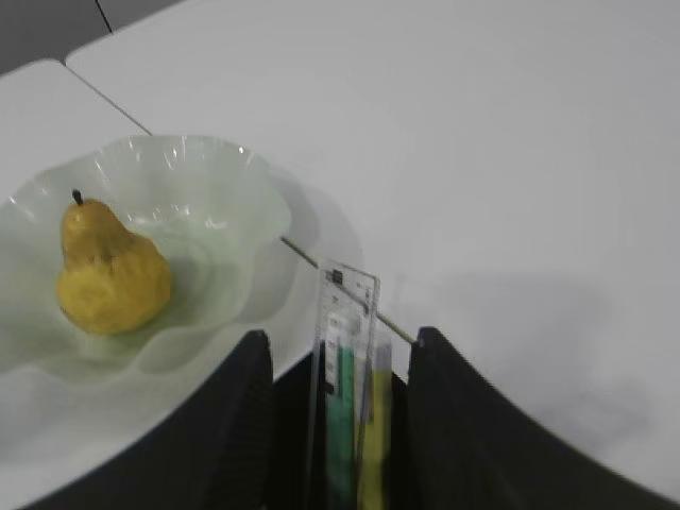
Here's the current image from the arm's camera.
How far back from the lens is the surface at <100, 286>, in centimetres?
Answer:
~31.1 centimetres
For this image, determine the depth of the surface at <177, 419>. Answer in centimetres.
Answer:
~8.1 centimetres
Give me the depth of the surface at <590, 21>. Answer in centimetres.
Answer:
~55.0 centimetres
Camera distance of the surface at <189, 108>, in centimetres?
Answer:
~53.8 centimetres
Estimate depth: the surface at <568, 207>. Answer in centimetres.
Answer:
~38.0 centimetres
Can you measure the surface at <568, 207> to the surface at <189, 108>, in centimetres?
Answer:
~37.5 centimetres
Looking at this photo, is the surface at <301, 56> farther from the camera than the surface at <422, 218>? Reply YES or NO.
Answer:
YES
